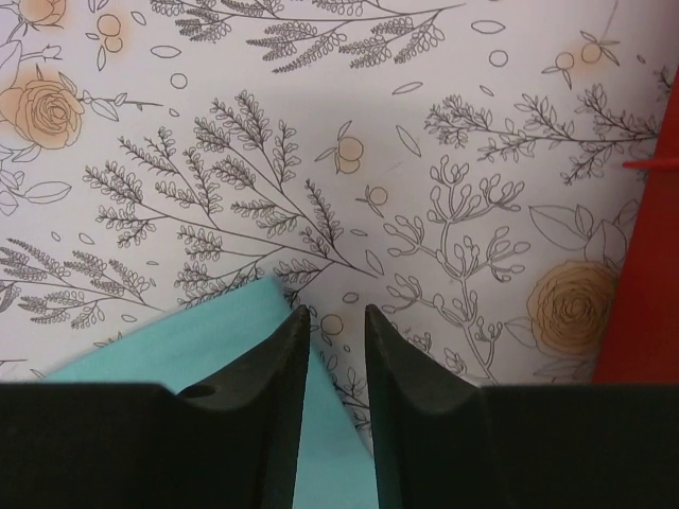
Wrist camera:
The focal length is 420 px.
Q1. Could you tell me how far apart point (134, 110) and point (13, 283) really are?
A1. 92 mm.

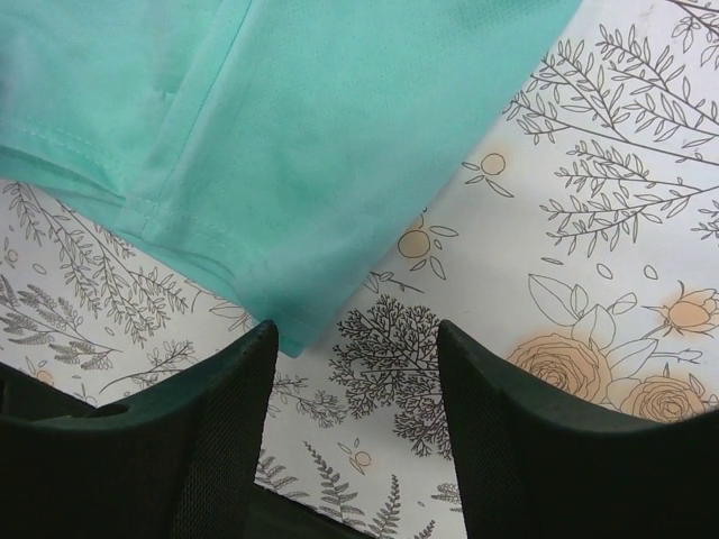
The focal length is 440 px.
Q2. Could you tell me how far apart point (595, 263) and point (480, 291) really are?
A2. 43 mm.

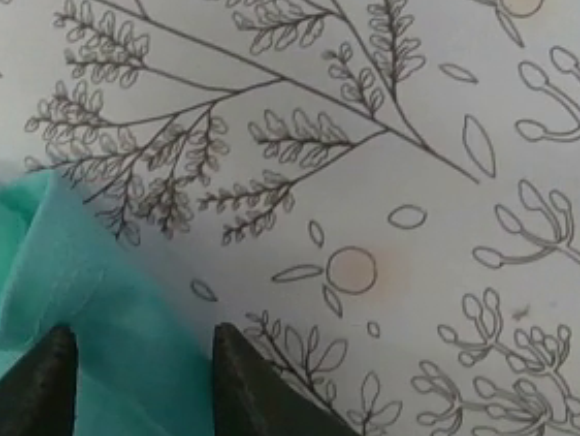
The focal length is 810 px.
Q3. Could you tell me how far apart point (376, 313) and point (395, 375) really are?
A3. 12 mm.

